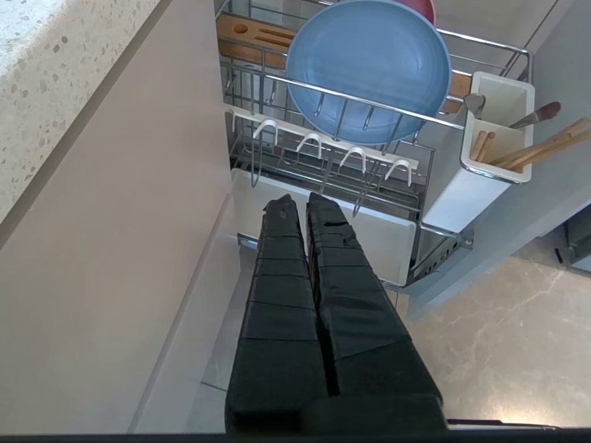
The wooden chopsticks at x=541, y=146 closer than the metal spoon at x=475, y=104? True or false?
true

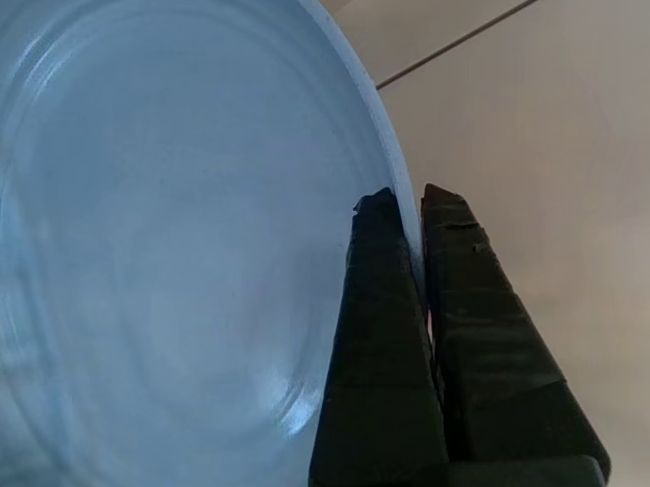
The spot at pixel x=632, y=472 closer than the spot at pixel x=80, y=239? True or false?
false

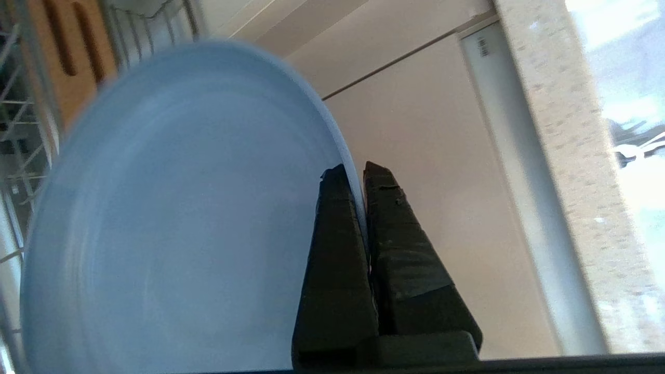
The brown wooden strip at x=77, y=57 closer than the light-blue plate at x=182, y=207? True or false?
false

